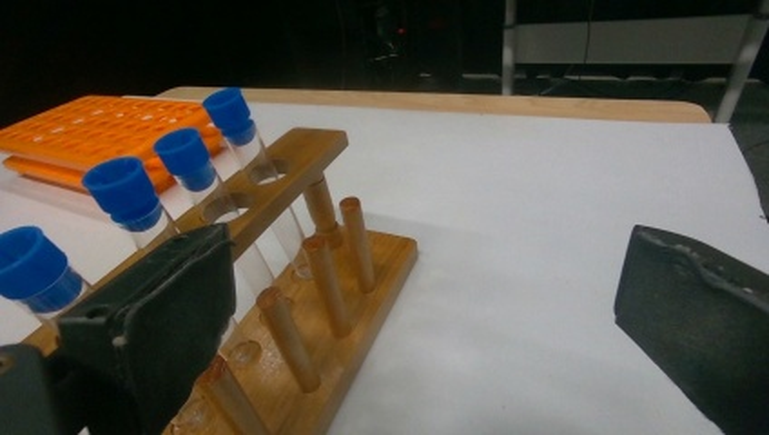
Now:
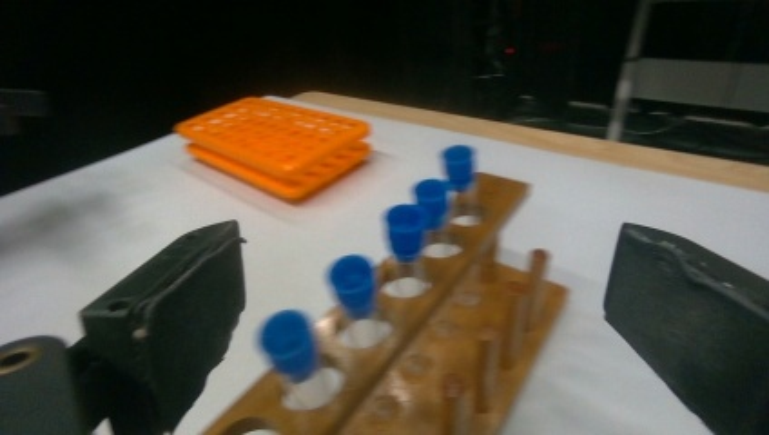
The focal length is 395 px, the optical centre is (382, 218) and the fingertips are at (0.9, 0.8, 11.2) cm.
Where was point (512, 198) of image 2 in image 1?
[322, 148]
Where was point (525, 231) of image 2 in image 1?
[383, 190]
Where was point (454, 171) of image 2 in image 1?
[218, 117]
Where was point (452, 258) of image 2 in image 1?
[238, 219]
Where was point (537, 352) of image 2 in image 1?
[381, 312]
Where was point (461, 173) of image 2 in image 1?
[230, 119]
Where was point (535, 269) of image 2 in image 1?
[350, 220]
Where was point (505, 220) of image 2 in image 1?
[312, 172]
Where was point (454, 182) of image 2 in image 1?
[227, 132]
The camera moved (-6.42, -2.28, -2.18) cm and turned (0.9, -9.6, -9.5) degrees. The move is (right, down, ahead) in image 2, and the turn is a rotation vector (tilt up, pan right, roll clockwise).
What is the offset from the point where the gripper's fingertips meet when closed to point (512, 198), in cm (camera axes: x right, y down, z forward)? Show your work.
Same point in image 1: (322, 148)
Lens distortion: small
With the camera's turn undone = (322, 148) rotated by (-0.9, 9.6, 9.5) degrees = (400, 152)
Parallax in x = 400 − 512 = -112 px
Pixels from centre = 400 − 382 = 18 px
Depth = (focal length × move right − pixels from centre × move ahead) / parallax = (395 × (-6.42) − 18 × (-2.18)) / (-112) = (-2535.9 − (-39.24)) / (-112) = -2496.66 / (-112) = 22.3 cm
Right of the camera = (x − centre x) × depth / focal length = (512 − 382) × 22.3 / 395 = 7.3 cm
Down from the camera = (y − centre y) × depth / focal length = (198 − 218) × 22.3 / 395 = -1.1 cm
Offset = (right, down, depth) − fingertips = (7.3, -1.1, 22.3) − (0.9, 0.8, 11.2) = (6.4, -1.9, 11.1) cm
Would closing now pinch that exact spot? no
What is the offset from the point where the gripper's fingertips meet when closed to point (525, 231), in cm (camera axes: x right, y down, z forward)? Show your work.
Same point in image 1: (383, 190)
Lens distortion: small
With the camera's turn undone = (383, 190) rotated by (-0.9, 9.6, 9.5) degrees = (454, 202)
Parallax in x = 454 − 525 = -71 px
Pixels from centre = 454 − 382 = 72 px
Depth = (focal length × move right − pixels from centre × move ahead) / parallax = (395 × (-6.42) − 72 × (-2.18)) / (-71) = (-2535.9 − (-156.96)) / (-71) = -2378.94 / (-71) = 33.5 cm
Right of the camera = (x − centre x) × depth / focal length = (525 − 382) × 33.5 / 395 = 12.1 cm
Down from the camera = (y − centre y) × depth / focal length = (231 − 218) × 33.5 / 395 = 1.1 cm
Offset = (right, down, depth) − fingertips = (12.1, 1.1, 33.5) − (0.9, 0.8, 11.2) = (11.2, 0.3, 22.3) cm
Would closing now pinch that exact spot? no
